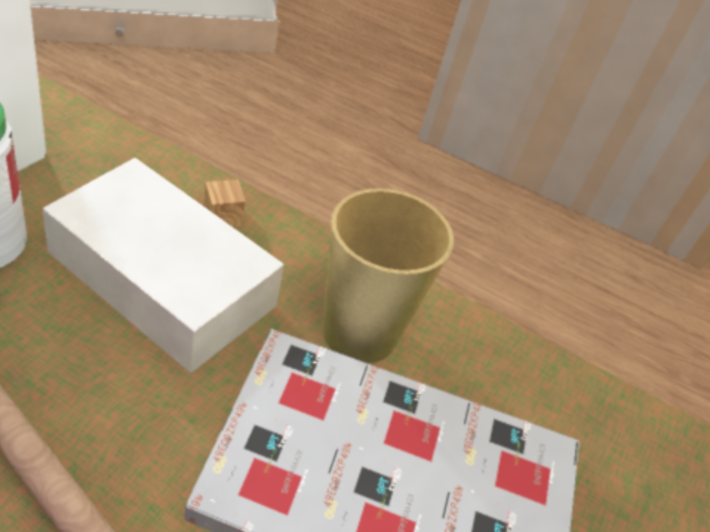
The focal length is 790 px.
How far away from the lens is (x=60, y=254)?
1.972ft

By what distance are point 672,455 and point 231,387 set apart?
31.6 centimetres

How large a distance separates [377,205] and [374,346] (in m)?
0.102

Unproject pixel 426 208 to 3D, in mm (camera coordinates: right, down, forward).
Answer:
(48, -40, 568)

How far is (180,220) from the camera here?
1.967 feet

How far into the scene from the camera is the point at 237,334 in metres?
0.591

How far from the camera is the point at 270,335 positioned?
0.577m

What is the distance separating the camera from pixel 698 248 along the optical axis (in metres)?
1.905

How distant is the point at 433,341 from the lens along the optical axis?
631mm

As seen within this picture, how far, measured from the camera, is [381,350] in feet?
1.941

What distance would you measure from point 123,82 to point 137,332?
1.625 m

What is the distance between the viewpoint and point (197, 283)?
0.558 meters

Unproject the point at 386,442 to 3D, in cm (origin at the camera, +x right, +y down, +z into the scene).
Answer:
(2.0, 11.7, 53.4)

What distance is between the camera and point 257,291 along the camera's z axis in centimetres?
57.6

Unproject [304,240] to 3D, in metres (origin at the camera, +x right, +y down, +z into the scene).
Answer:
(-0.044, -0.022, 0.682)
